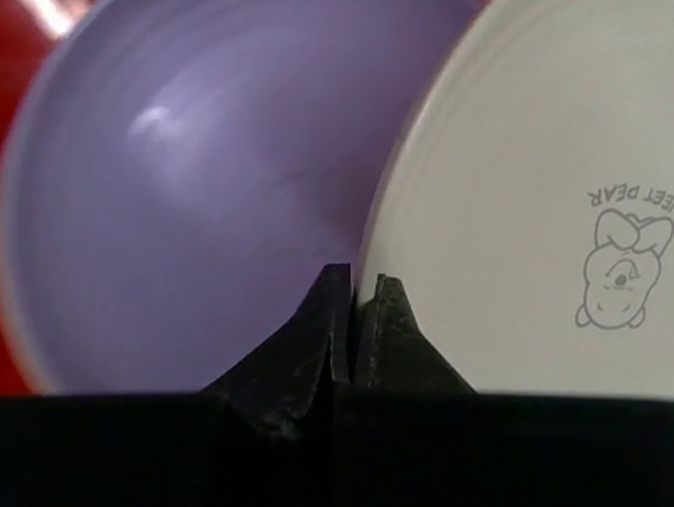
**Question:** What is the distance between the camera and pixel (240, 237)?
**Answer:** 24.3 cm

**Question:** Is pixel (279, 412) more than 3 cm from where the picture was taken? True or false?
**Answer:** true

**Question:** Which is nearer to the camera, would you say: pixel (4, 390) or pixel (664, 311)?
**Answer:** pixel (664, 311)

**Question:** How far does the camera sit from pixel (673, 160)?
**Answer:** 16.9 cm

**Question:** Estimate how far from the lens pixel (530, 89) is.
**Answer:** 14.5 cm

